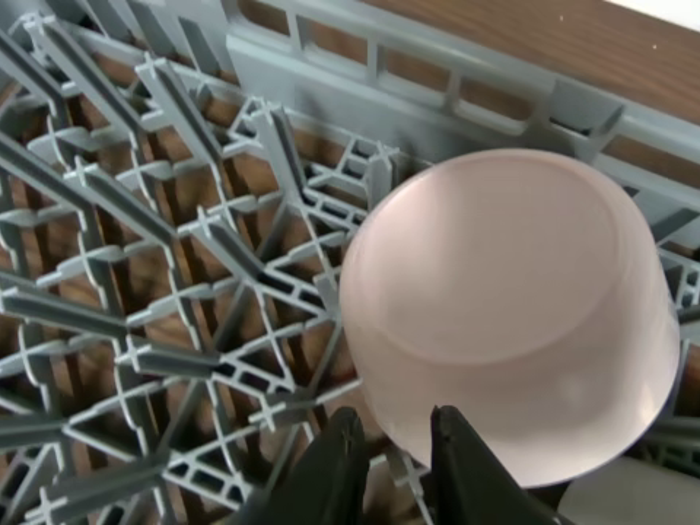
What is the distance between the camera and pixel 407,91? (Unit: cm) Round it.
From where the picture was taken, pixel 407,91 is about 22 cm away.
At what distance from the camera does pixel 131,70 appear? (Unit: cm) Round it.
Seen from the camera, pixel 131,70 lies at a depth of 29 cm.
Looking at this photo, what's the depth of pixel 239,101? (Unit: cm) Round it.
The range from the camera to pixel 239,101 is 29 cm.
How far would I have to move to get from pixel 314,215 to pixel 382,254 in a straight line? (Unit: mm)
The segment joining pixel 314,215 and pixel 382,254 has a length of 120 mm.
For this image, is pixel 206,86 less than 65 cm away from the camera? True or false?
true
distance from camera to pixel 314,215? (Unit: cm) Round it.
Along the camera's viewing axis, pixel 314,215 is 26 cm out.
